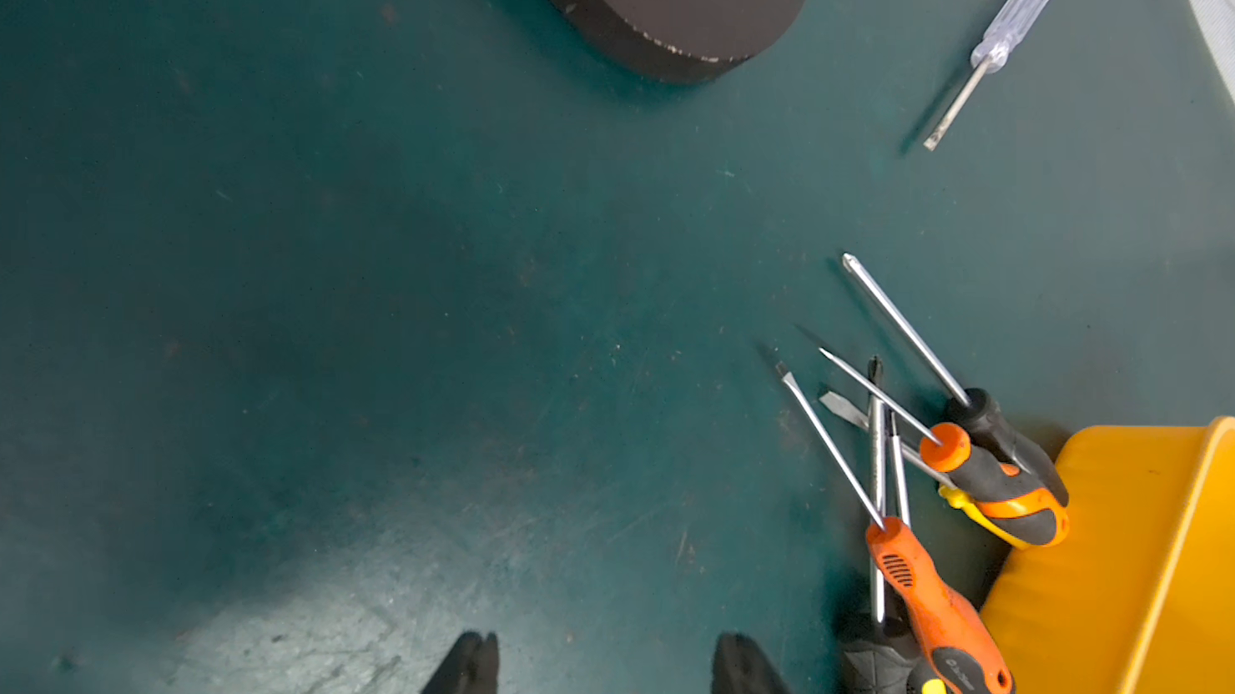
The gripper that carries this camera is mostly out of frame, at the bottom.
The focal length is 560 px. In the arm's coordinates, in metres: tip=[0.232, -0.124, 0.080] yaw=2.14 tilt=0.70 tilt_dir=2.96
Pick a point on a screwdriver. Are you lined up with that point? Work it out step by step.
Screwdriver: pixel (975, 414)
Where the gripper would land if it went straight down: (478, 550)
Gap right in the picture: about 0.220 m
Gap up in the picture: about 0.029 m
Picture right, in the arm's axes = (cos(yaw), sin(yaw)) = (cos(2.14), sin(2.14)) = (-0.539, 0.842)
Picture up, in the arm's axes = (-sin(yaw), cos(yaw)) = (-0.842, -0.539)
Move = gap right * picture right + gap up * picture up = 0.220 * (-0.539, 0.842) + 0.029 * (-0.842, -0.539) = (-0.143, 0.170) m
Target = tip + move = (0.232, -0.124) + (-0.143, 0.170) = (0.089, 0.046) m
Distance to move = sqrt((-0.143)^2 + 0.170^2) = 0.222 m
Lined up (within 0.02 m)? 0.222 >= 0.02, so no
